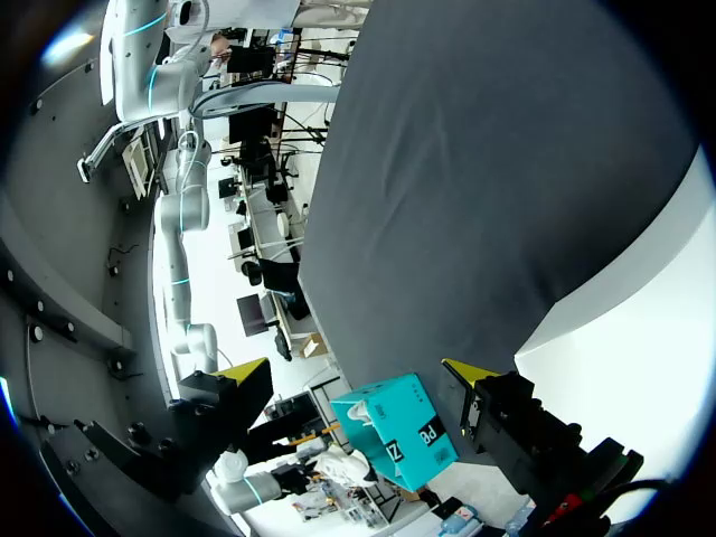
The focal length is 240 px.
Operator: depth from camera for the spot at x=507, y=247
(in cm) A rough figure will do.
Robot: 27 cm.
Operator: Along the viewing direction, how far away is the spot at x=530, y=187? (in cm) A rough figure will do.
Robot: 22 cm.
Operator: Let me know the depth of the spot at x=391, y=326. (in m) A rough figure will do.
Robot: 0.59 m.
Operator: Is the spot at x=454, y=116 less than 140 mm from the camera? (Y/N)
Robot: N.
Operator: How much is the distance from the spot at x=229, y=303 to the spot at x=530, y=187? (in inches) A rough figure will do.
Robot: 148 in.
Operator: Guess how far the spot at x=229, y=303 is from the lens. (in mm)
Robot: 3251 mm.
